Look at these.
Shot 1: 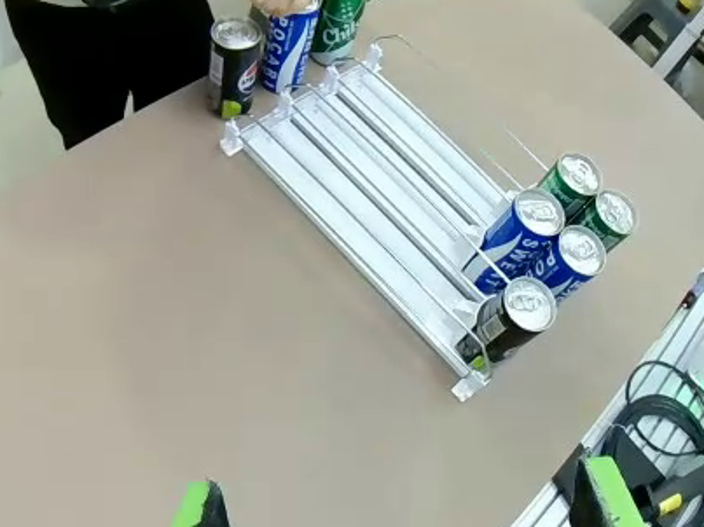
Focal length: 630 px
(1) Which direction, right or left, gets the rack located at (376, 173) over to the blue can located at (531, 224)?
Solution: Right.
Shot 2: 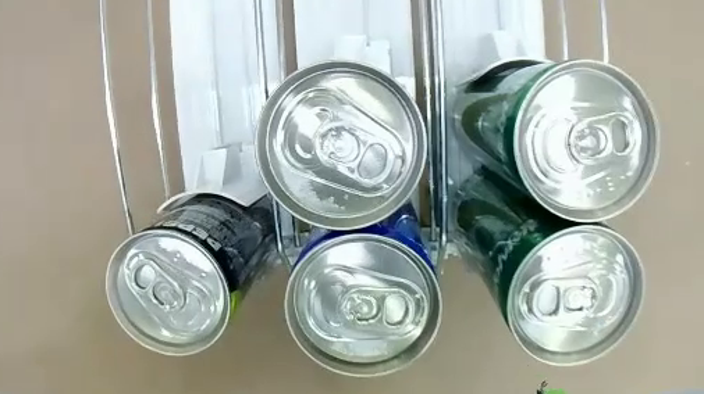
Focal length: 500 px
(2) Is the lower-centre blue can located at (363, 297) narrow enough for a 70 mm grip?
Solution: Yep.
